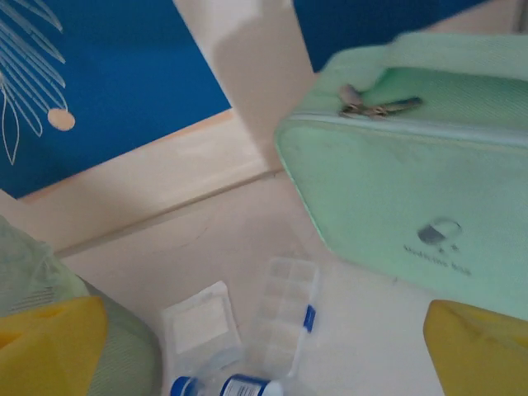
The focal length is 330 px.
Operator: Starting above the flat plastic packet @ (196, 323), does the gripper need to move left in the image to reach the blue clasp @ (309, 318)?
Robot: no
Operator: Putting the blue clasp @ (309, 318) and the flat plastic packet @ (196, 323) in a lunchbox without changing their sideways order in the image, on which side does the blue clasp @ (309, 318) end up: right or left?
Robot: right
